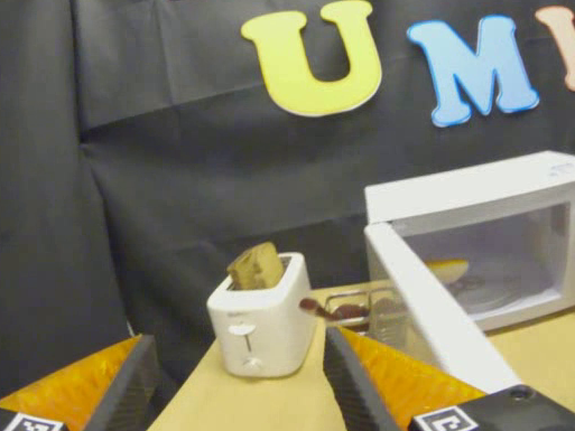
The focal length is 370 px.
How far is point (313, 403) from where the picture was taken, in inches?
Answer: 18.7 inches
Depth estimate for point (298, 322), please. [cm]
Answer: 56.2 centimeters
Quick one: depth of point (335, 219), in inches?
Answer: 33.7 inches
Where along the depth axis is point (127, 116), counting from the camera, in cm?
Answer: 81.6 centimeters
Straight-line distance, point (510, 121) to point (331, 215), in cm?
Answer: 59.4 centimeters
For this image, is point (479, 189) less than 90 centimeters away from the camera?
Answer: yep
